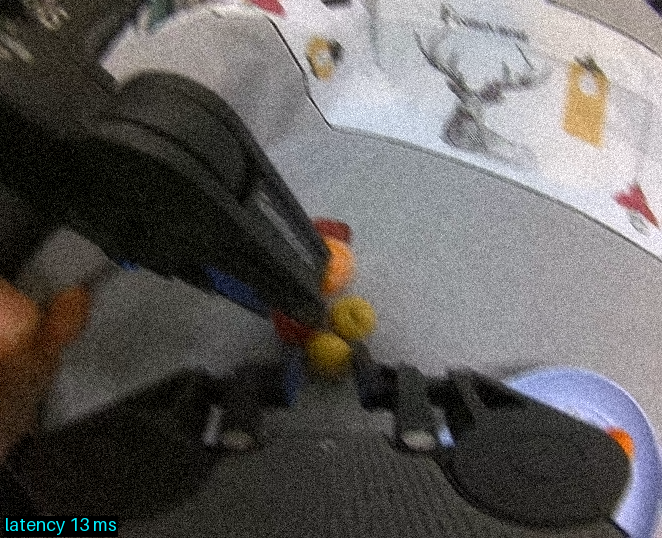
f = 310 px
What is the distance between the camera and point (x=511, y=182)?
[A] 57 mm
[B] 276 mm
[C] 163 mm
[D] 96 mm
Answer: [B] 276 mm
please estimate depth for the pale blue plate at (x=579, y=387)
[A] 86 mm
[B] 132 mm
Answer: [B] 132 mm
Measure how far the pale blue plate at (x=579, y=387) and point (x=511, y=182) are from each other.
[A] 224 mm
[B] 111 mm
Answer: [A] 224 mm
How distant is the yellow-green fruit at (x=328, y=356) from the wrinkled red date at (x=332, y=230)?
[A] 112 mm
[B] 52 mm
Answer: [A] 112 mm
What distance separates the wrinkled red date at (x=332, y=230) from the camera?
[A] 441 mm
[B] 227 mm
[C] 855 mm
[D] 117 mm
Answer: [B] 227 mm
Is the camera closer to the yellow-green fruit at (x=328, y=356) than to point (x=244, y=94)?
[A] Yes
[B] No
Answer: [A] Yes
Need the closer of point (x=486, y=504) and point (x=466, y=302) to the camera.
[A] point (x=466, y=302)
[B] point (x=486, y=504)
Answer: [B] point (x=486, y=504)
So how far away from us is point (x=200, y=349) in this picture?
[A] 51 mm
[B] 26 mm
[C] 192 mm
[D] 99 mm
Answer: [C] 192 mm
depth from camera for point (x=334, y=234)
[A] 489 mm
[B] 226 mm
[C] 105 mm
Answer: [B] 226 mm
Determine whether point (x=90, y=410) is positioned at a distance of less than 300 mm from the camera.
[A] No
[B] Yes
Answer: [B] Yes
